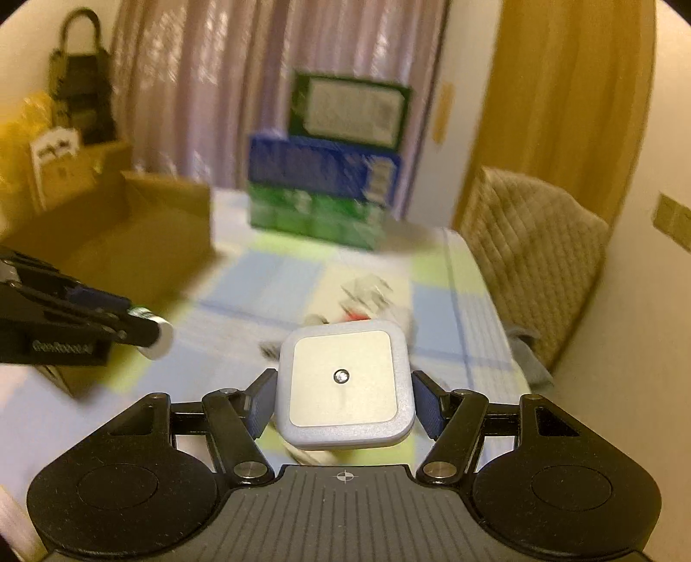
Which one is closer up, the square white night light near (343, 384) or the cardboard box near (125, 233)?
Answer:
The closer one is the square white night light.
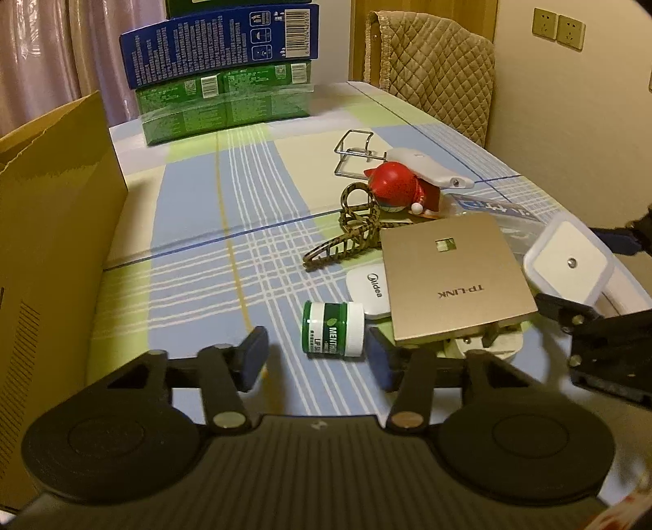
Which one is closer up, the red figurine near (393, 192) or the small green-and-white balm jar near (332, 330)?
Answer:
The closer one is the small green-and-white balm jar.
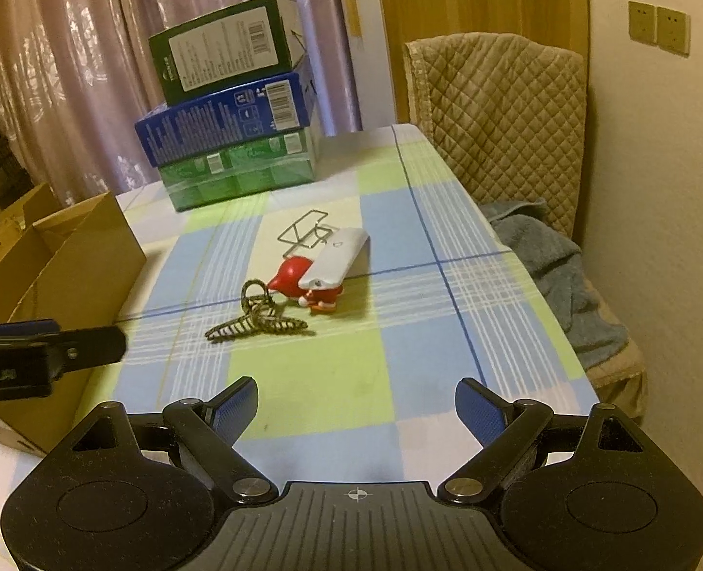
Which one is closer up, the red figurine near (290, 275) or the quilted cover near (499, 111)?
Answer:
The closer one is the red figurine.
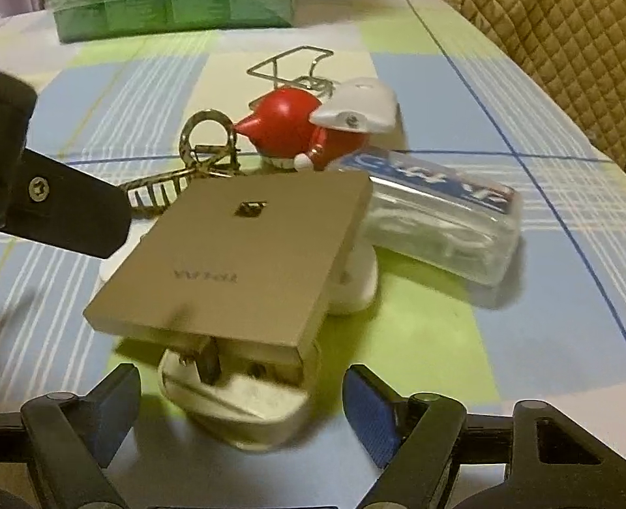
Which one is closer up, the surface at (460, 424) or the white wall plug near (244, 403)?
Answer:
The closer one is the surface at (460, 424).
